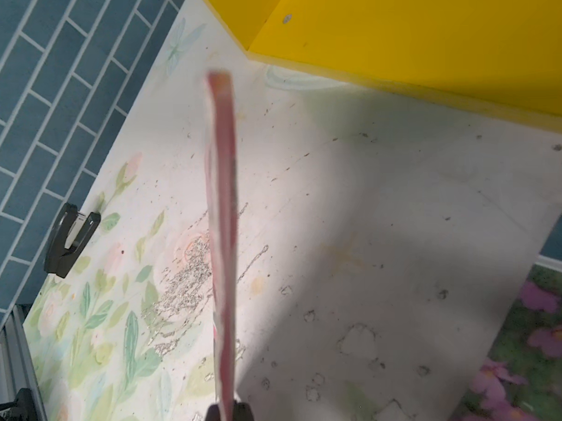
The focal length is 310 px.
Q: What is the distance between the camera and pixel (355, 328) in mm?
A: 179mm.
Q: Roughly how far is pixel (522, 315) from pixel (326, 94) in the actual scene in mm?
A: 184mm.
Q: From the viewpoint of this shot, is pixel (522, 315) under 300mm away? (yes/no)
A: Yes.
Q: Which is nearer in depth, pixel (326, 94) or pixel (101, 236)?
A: Pixel (326, 94).
